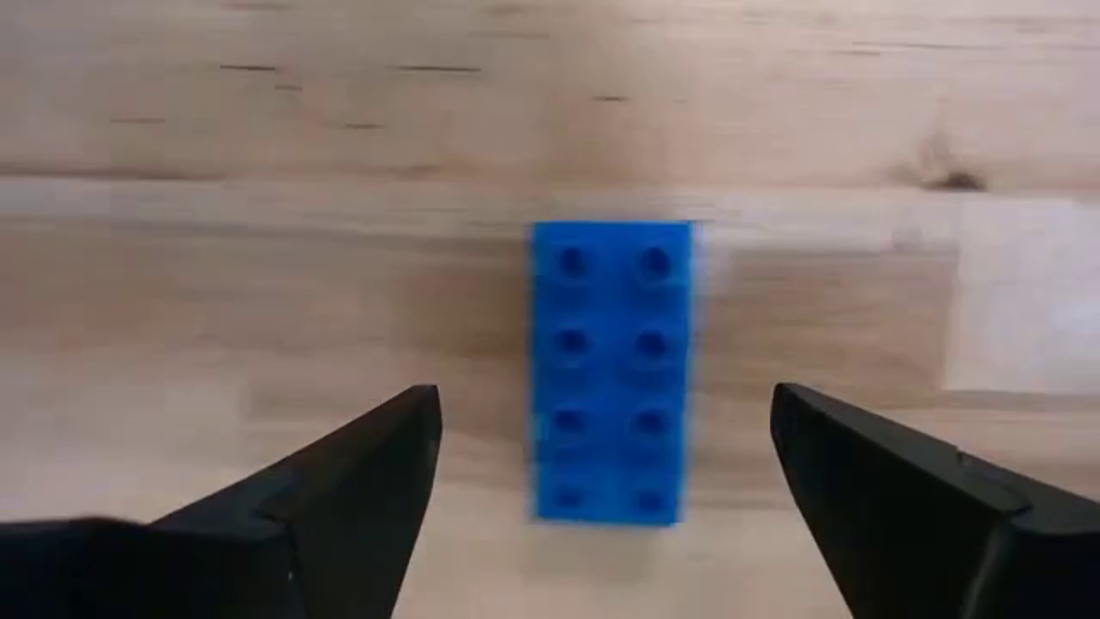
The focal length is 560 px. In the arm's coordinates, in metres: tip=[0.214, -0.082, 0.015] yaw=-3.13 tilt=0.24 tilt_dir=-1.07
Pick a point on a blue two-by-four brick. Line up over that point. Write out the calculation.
Blue two-by-four brick: pixel (614, 394)
Where the gripper would land: (615, 396)
Error right in the picture ≈ 0.000 m
Error up in the picture ≈ 0.000 m
Picture right, in the arm's axes = (cos(yaw), sin(yaw)) = (cos(-3.13), sin(-3.13)) = (-1.000, -0.012)
Picture up, in the arm's axes = (-sin(yaw), cos(yaw)) = (0.012, -1.000)
Move = error right × picture right + error up × picture up = 0.000 × (-1.000, -0.012) + 0.000 × (0.012, -1.000) = (0.000, 0.000) m
Target = tip + move = (0.214, -0.082) + (0.000, 0.000) = (0.214, -0.082) m
Length of the move = √(0.000² + 0.000²) = 0.000 m
Lined up before the move (within 0.02 m)? 0.000 < 0.02, so yes
